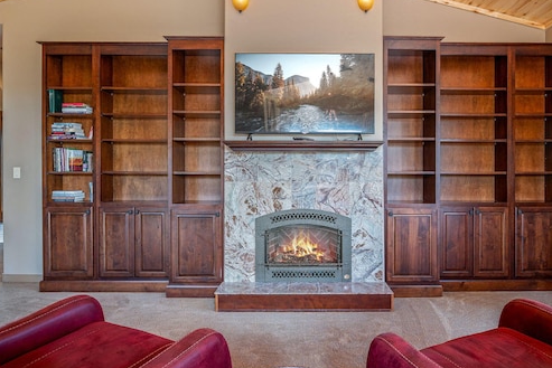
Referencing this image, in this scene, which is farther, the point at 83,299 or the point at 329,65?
the point at 329,65

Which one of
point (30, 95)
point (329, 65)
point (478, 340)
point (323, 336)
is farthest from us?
point (30, 95)

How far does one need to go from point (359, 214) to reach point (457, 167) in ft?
4.77

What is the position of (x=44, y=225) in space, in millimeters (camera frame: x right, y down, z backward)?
(-2476, 437, -3875)

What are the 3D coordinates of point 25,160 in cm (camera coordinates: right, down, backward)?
(-287, -28, -414)

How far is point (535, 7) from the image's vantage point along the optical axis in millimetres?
3383

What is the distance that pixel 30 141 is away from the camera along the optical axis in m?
4.14

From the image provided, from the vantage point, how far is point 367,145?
3.21 m

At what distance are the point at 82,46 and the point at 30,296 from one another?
2.69 metres

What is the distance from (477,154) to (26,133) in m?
5.30

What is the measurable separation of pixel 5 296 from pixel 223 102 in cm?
299

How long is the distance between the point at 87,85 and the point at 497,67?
4814mm

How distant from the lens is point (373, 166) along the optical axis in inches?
135

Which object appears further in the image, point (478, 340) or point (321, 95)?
point (321, 95)

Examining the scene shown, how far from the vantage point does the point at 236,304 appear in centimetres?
320

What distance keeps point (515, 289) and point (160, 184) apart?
13.6ft

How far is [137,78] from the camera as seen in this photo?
411 centimetres

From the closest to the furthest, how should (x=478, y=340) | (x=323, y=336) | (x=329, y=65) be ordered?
(x=478, y=340) < (x=323, y=336) < (x=329, y=65)

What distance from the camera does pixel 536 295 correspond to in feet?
11.0

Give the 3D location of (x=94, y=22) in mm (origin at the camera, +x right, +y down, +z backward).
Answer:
(-2096, -1886, -4049)

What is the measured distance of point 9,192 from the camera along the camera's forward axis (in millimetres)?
4169

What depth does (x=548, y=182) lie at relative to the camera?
367 centimetres

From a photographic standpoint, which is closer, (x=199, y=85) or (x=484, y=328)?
(x=484, y=328)
